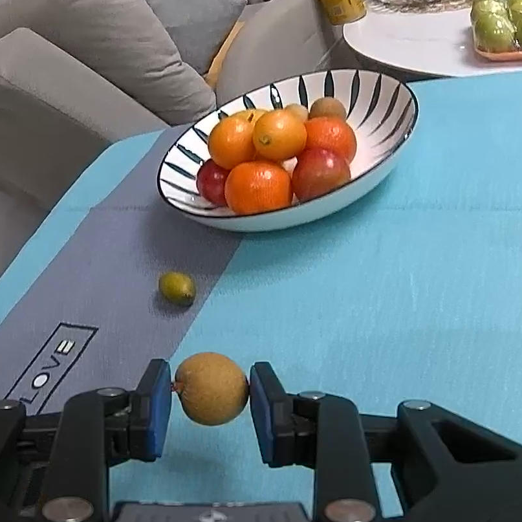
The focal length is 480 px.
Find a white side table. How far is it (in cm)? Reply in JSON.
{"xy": [416, 33], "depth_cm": 70.2}
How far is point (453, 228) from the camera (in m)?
0.227
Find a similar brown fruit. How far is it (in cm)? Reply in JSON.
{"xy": [211, 388], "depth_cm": 13.0}
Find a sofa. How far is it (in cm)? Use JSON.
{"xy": [48, 40], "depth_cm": 54.9}
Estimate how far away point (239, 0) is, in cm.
72.6
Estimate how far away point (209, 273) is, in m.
0.282
